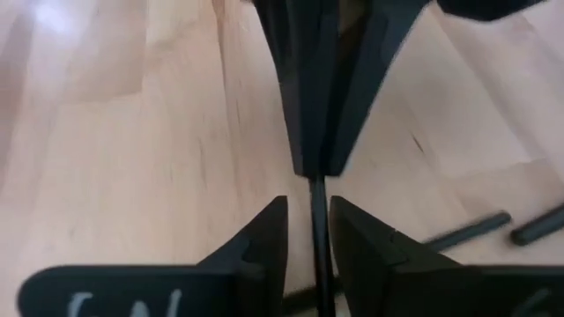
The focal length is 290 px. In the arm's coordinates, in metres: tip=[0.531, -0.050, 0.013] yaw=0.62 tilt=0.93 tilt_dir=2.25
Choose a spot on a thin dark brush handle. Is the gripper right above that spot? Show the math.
Thin dark brush handle: at (315, 231)
Spot straight below the gripper: (310, 210)
Error right in the image ≈ 0.001 m
Error up in the image ≈ -0.006 m
Image right, in the arm's axes = (cos(yaw), sin(yaw)) = (cos(0.62), sin(0.62)) = (0.814, 0.581)
Image up, in the arm's axes = (-sin(yaw), cos(yaw)) = (-0.581, 0.814)
Move = error right * image right + error up * image up = 0.001 * (0.814, 0.581) + (-0.006) * (-0.581, 0.814) = (0.004, -0.004) m
New position = tip + move = (0.531, -0.050) + (0.004, -0.004) = (0.535, -0.054) m
Distance to move = sqrt(0.004^2 + (-0.004)^2) = 0.006 m
Lined up (within 0.02 m)? 0.006 < 0.02, so yes
